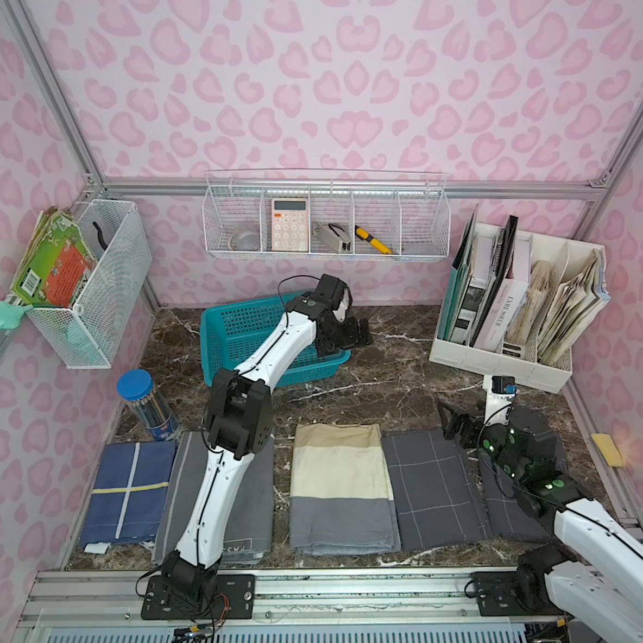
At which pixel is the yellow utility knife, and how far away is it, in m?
(380, 247), 0.989 m
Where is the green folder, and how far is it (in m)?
(458, 279), 0.894 m
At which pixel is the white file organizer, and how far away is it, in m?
(517, 304), 0.949 m
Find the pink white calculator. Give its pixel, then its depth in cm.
(289, 234), 96.8 cm
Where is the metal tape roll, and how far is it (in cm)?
(248, 243), 98.7 cm
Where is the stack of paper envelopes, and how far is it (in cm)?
(568, 309), 93.9 cm
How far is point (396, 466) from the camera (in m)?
0.89
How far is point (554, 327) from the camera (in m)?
0.98
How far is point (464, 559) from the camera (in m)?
0.79
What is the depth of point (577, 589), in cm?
59.0
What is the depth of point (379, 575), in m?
0.78
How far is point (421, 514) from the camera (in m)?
0.83
